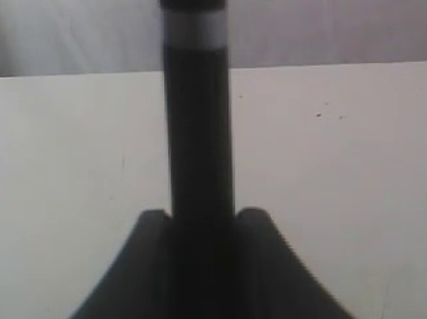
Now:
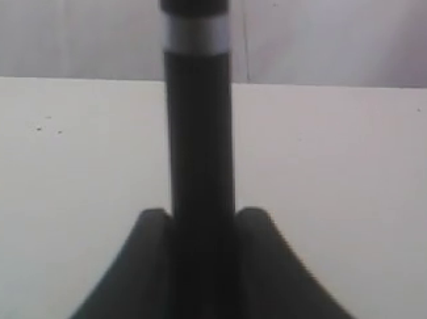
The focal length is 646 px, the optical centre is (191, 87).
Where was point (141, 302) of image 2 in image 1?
on the gripper
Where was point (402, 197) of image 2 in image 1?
out of view
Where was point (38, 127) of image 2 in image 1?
[317, 113]
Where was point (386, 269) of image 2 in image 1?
out of view
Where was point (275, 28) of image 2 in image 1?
out of view
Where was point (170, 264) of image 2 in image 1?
on the gripper
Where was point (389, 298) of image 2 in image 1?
out of view
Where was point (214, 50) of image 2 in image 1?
moved
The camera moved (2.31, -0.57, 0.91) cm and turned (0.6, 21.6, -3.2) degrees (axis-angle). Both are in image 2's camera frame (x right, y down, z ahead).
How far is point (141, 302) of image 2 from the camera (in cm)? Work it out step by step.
Same point in image 1: it moves with the camera, so can't triangulate
Depth ≈ 8.6 cm
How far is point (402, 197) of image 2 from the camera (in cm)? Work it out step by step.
Same point in image 1: out of view, so can't triangulate
Depth ≈ 40.6 cm
